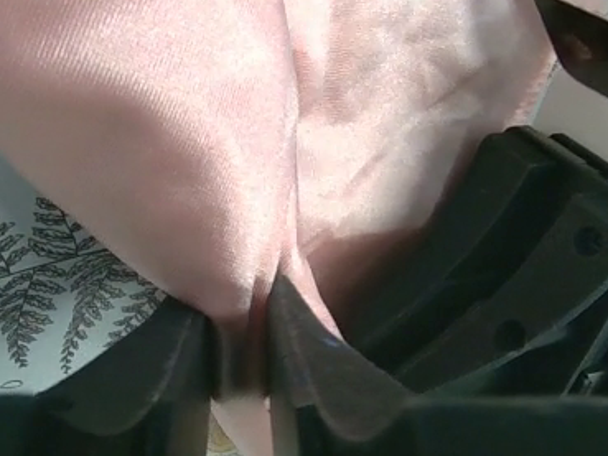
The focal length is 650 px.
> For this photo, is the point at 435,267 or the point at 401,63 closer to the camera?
the point at 401,63
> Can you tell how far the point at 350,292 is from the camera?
209 millimetres
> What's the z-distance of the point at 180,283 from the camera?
120 millimetres
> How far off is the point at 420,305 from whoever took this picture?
200 millimetres
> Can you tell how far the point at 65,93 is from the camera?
94 millimetres
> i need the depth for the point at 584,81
189 millimetres
